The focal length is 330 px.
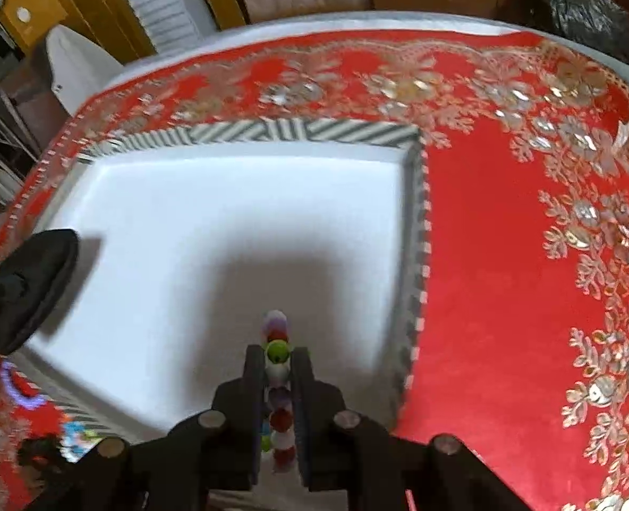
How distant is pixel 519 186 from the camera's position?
0.661 ft

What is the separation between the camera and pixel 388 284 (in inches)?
7.09

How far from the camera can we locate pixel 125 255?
0.739 feet

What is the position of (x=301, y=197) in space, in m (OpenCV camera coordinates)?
(-0.009, -0.040, 0.221)

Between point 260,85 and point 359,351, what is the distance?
0.966 ft

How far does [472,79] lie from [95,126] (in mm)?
497

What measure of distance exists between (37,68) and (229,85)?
870mm

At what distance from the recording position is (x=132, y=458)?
0.06 m

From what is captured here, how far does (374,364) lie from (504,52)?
403mm

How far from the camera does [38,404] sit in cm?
16.7

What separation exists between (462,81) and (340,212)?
0.21 m

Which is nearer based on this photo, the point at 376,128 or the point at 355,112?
the point at 376,128

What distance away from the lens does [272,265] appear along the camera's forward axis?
0.20 m

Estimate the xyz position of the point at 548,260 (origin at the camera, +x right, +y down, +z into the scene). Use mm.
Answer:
(152, 1, 171)

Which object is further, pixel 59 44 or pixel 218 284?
pixel 59 44

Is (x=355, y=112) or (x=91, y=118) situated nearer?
(x=355, y=112)

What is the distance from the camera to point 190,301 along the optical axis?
0.639 ft

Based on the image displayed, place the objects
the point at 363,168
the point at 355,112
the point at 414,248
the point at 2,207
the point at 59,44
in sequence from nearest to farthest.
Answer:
the point at 414,248
the point at 363,168
the point at 355,112
the point at 59,44
the point at 2,207

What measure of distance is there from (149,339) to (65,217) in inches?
7.55

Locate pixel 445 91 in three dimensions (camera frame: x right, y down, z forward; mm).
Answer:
(130, -157, 267)

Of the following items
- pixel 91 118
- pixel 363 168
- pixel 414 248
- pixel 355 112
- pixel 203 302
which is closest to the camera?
pixel 414 248

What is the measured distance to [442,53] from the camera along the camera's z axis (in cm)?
30.6

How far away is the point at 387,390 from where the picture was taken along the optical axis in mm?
140
